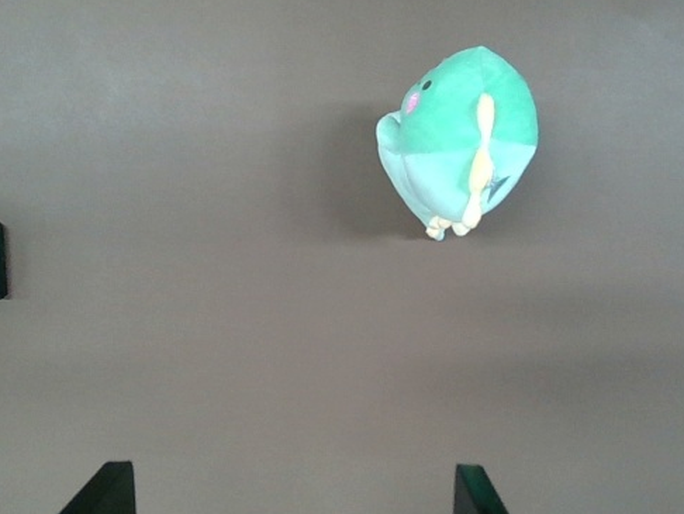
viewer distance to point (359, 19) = 54cm
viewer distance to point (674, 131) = 56cm
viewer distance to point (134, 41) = 55cm
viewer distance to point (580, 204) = 57cm
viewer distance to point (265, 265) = 58cm
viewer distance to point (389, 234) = 58cm
